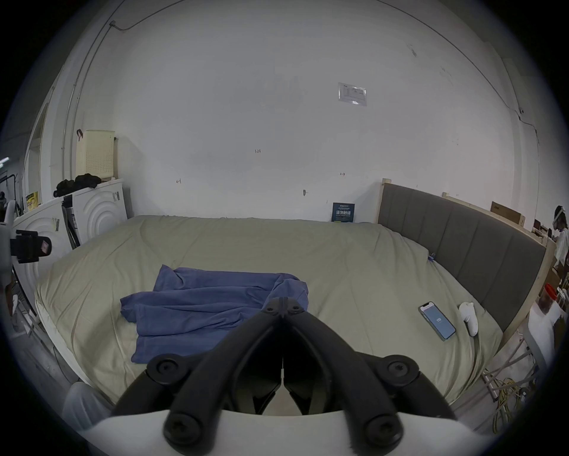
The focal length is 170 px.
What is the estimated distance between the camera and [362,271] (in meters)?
0.557

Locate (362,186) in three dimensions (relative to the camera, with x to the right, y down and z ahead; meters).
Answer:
(0.585, -0.313, 1.156)

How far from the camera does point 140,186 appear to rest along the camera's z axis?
43.86 inches

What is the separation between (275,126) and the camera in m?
1.011

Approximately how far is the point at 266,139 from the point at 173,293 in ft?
3.430

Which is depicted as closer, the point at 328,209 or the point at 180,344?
the point at 180,344

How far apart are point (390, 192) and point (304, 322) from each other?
1175 mm

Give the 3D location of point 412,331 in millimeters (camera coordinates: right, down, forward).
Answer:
(332, 268, 299)

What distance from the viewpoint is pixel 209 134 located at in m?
1.013

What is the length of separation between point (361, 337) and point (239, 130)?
1267 mm

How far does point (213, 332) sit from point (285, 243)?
518 millimetres

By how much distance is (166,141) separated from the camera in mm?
1006

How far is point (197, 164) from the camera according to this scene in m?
1.084

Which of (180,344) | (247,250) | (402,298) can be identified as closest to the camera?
(180,344)

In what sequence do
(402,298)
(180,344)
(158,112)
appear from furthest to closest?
(158,112), (402,298), (180,344)

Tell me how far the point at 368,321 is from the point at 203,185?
4.147 feet

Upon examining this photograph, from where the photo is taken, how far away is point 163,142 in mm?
1007

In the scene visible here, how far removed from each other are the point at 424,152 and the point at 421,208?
2.753 feet

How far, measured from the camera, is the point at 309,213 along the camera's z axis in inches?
48.29

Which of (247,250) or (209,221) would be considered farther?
(209,221)

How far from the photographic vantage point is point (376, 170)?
3.638 feet

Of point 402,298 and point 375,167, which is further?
point 375,167

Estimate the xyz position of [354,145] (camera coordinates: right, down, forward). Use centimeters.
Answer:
(50.3, -59.2, 105.4)
